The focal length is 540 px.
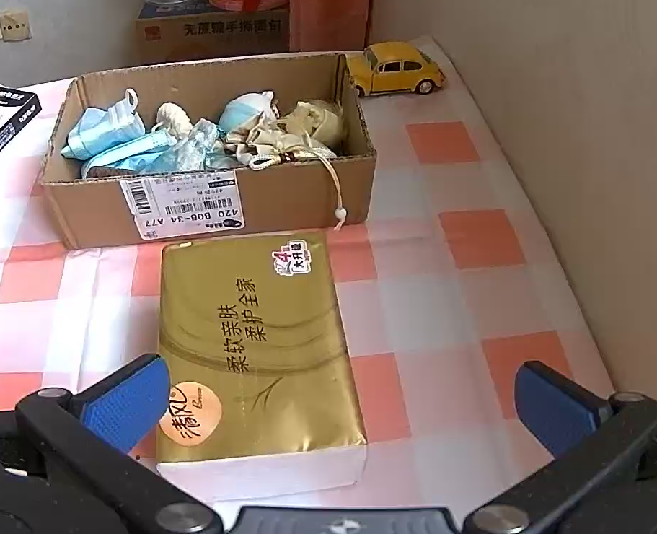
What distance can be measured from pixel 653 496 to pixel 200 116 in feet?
1.423

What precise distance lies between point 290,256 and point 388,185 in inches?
5.96

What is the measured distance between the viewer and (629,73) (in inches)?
10.53

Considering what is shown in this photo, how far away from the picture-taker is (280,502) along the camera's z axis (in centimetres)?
26.2

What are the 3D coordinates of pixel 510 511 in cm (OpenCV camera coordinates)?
(2.3, 3.2, 6.2)

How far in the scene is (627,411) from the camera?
0.086 meters

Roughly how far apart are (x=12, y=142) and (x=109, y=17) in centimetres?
93.0

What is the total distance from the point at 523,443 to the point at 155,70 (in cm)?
37.9

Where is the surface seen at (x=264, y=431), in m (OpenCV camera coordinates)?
(-0.028, 0.072, 0.226)

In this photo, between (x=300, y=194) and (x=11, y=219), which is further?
(x=11, y=219)

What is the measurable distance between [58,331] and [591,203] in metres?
0.365

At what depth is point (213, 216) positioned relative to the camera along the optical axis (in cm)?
35.7

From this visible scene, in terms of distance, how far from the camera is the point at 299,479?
0.245 metres

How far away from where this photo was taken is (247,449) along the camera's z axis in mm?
220

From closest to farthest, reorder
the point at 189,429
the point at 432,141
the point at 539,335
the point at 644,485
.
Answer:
the point at 644,485, the point at 189,429, the point at 539,335, the point at 432,141

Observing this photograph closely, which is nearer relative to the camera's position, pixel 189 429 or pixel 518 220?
pixel 189 429

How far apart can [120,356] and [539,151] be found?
33.8 cm

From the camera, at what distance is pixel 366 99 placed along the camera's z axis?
493 mm

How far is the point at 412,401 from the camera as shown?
300 millimetres

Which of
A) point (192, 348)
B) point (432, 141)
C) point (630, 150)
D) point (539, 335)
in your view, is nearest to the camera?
point (192, 348)

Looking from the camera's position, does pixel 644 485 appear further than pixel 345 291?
No

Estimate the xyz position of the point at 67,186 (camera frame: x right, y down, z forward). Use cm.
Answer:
(-16.7, -4.9, 31.2)

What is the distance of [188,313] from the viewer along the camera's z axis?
26.5 centimetres
